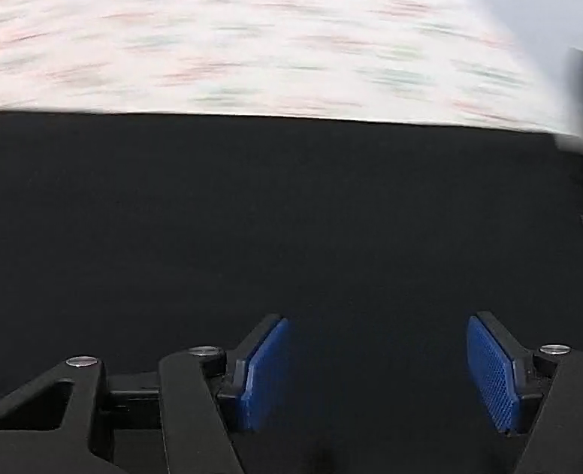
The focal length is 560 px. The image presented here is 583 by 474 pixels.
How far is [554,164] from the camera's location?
30.5cm

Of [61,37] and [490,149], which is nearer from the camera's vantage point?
[490,149]

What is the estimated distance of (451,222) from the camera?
0.27 meters

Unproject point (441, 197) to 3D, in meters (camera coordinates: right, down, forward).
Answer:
(0.078, -0.020, 0.285)

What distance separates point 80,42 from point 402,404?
403 millimetres

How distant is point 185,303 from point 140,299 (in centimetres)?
2.1

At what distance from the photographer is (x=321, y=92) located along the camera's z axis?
1.206 feet

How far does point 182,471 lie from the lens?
6.5cm

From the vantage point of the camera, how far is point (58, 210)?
281mm

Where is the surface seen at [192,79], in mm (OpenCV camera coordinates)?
(-73, -111, 388)

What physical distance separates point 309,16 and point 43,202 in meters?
0.29

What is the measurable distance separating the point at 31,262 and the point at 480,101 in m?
0.30

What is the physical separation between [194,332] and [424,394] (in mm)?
95

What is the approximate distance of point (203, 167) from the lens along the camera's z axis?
0.30 meters

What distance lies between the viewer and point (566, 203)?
0.28 meters

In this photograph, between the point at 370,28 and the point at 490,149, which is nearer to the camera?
the point at 490,149

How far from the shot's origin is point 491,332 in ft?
0.37

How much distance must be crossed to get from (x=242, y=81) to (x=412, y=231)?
0.598 feet

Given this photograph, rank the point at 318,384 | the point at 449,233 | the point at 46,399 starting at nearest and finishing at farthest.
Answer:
the point at 46,399 < the point at 318,384 < the point at 449,233

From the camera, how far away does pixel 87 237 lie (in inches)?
10.58

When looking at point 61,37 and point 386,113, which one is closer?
point 386,113

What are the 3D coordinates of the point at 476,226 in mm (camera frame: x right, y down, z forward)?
(92, -5, 270)

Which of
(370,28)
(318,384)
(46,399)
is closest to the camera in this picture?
(46,399)
